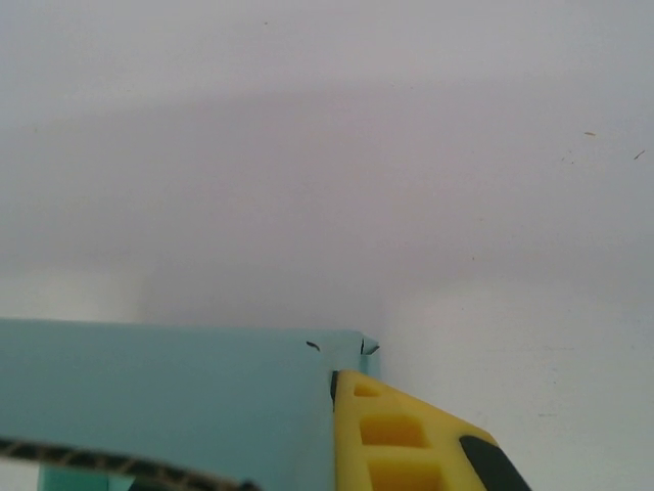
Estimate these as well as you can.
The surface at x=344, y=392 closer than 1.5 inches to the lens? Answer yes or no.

No.

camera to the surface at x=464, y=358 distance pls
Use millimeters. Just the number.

209

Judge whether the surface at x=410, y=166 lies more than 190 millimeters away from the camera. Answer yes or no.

Yes.

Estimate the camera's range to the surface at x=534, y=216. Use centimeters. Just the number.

22.6

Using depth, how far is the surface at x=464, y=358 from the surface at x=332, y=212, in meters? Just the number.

0.112

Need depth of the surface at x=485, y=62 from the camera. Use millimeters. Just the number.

261

